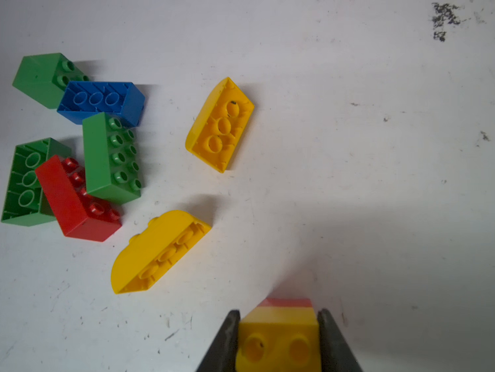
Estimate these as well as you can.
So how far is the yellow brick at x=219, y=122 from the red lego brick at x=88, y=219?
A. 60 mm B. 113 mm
B
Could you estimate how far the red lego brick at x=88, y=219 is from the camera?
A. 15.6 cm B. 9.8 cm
A
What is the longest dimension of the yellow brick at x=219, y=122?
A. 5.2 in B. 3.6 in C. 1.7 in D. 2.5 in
D
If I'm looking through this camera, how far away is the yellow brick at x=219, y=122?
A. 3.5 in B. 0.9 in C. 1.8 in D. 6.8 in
D
